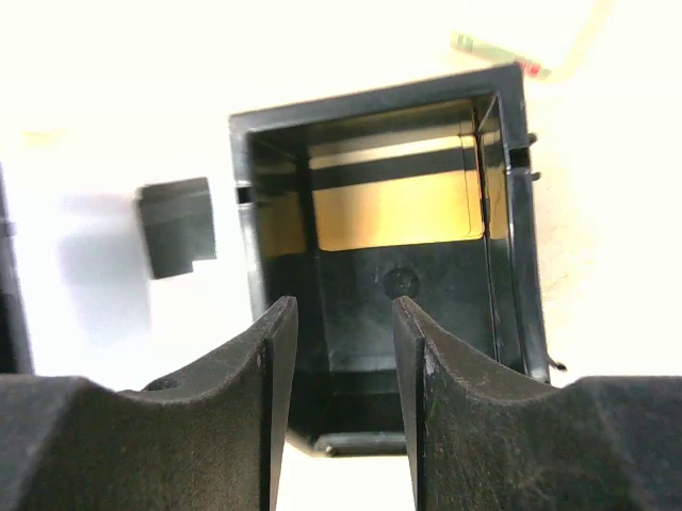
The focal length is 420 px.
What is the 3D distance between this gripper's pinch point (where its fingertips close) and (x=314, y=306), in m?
0.09

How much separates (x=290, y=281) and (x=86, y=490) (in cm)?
17.3

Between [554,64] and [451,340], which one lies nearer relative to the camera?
[451,340]

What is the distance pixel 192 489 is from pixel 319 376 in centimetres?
18.3

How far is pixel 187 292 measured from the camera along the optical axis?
273mm

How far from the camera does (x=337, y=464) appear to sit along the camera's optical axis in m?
0.26

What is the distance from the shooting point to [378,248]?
9.50 inches

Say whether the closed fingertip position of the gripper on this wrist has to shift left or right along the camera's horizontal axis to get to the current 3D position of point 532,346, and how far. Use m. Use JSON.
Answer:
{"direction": "right", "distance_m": 0.072}

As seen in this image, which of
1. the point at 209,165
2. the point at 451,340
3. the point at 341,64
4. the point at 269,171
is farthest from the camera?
the point at 209,165

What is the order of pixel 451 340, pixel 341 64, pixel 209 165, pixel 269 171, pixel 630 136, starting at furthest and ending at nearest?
1. pixel 209 165
2. pixel 341 64
3. pixel 630 136
4. pixel 269 171
5. pixel 451 340

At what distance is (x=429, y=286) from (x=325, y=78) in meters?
0.14

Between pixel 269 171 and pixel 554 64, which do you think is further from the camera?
pixel 554 64

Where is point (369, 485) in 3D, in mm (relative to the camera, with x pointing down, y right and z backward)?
(141, 13, -261)

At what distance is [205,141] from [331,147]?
9.4 cm

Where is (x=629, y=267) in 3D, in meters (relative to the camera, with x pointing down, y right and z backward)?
(0.003, 0.148, -0.218)

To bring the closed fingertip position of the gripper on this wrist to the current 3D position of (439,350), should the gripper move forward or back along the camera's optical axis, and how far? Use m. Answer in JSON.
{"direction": "back", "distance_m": 0.056}

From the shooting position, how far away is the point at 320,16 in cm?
24.0

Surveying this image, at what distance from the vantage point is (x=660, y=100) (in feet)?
0.68

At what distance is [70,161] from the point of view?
0.29 meters

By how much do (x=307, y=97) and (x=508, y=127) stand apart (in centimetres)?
13.3

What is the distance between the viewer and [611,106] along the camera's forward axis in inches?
8.38

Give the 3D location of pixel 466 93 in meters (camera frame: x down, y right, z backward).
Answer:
(-0.065, 0.046, -0.161)

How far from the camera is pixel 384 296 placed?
0.24 meters

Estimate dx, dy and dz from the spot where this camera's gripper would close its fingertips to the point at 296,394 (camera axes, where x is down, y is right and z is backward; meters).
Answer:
(0.052, -0.025, -0.064)

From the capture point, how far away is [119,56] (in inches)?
10.66

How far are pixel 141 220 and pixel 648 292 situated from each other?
30.3 cm

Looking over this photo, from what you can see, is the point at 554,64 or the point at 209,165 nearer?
the point at 554,64
